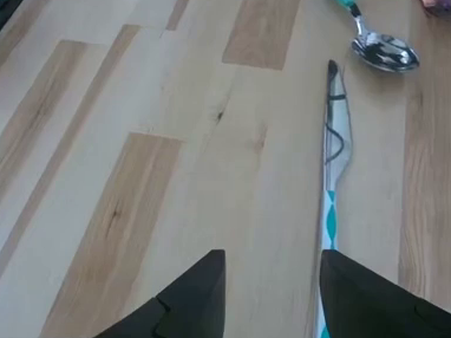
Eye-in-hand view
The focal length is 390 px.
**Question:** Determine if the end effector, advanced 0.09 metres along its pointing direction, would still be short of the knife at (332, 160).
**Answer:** Yes

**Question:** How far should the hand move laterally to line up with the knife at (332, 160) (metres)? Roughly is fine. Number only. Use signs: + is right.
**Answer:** 0.05

